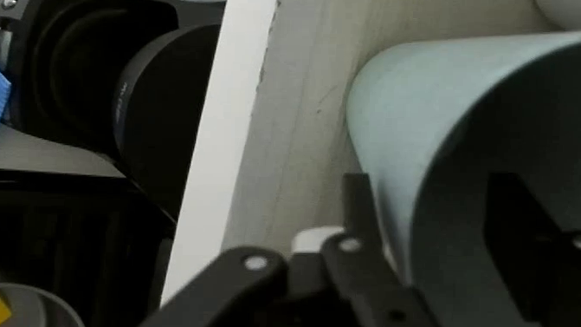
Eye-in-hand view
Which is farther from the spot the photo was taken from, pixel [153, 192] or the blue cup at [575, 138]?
pixel [153, 192]
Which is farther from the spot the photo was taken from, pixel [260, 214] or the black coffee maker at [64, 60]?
black coffee maker at [64, 60]
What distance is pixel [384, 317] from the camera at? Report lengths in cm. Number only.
9.6
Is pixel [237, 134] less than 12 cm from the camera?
No
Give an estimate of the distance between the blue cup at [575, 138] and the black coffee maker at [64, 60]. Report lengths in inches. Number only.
21.4
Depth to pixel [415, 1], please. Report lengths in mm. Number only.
264
